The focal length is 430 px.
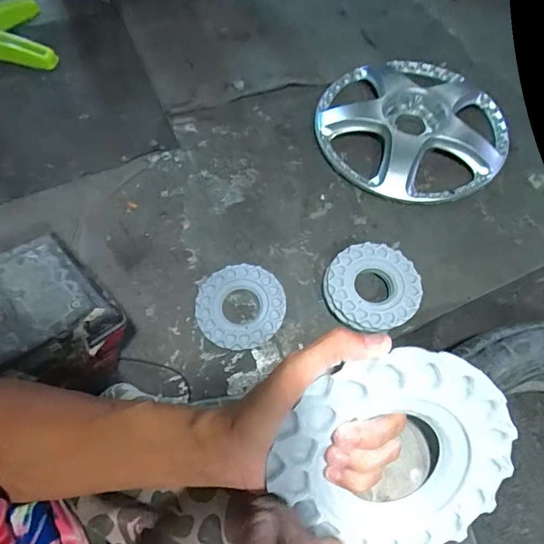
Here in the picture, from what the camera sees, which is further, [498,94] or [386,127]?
[498,94]

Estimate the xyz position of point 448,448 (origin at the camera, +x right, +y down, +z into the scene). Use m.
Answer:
(0.120, 0.120, 0.294)

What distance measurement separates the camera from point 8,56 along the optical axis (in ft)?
3.88

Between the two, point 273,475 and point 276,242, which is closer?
point 273,475

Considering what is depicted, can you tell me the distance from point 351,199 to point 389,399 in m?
0.71

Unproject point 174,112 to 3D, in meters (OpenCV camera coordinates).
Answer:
(-0.239, -0.390, 1.060)

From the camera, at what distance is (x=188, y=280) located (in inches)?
33.53

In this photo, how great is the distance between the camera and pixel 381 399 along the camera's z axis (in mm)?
271

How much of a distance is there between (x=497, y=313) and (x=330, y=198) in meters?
0.40

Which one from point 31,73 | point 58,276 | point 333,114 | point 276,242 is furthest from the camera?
point 31,73

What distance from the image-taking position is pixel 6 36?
3.810ft

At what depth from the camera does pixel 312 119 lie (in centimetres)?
103.4

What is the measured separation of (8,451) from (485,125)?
1.07m

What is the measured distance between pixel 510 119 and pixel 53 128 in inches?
45.15

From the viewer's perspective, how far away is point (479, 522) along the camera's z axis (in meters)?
0.67

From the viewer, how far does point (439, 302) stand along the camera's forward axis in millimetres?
821

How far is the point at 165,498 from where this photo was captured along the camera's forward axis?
1.044ft

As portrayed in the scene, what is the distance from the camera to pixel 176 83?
4.097 ft

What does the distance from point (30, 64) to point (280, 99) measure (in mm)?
723

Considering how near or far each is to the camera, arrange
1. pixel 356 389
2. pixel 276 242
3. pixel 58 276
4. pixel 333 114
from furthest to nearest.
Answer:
pixel 333 114
pixel 276 242
pixel 58 276
pixel 356 389

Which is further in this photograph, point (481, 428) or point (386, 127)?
point (386, 127)

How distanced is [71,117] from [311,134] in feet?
2.01

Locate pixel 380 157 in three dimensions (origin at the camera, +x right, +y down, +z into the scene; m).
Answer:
(0.239, -0.252, 0.958)
